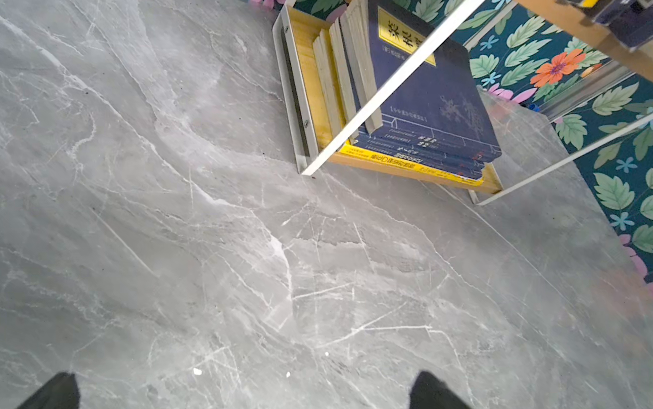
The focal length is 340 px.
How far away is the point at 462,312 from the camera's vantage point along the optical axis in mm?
403

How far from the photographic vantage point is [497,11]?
62.6 cm

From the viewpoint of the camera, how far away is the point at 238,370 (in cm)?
23.1

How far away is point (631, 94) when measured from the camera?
827 millimetres

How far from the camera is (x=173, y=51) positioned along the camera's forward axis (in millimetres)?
316

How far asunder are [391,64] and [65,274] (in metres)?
0.32

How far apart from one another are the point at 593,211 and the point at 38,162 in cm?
87.6

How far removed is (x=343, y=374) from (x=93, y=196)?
0.23m

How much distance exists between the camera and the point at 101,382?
0.18m

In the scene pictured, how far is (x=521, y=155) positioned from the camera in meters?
0.69

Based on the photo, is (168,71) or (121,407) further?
(168,71)

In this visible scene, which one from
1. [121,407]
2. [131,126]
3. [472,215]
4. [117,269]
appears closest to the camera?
[121,407]

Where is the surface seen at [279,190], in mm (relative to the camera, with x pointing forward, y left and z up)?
(323, 48, 13)

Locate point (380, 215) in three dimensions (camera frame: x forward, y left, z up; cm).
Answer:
(39.4, -5.3, -1.1)

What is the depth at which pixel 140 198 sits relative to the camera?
0.23m

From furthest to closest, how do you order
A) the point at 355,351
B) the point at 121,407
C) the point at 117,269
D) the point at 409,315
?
the point at 409,315, the point at 355,351, the point at 117,269, the point at 121,407

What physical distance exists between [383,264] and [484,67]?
531 millimetres

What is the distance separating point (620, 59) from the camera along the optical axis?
30.5 centimetres

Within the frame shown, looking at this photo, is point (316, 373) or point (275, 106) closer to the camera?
point (316, 373)

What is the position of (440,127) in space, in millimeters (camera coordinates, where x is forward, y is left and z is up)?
(362, -104, 70)

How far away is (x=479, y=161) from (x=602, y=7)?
187mm

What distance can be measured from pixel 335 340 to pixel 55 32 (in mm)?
344

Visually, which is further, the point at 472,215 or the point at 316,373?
the point at 472,215
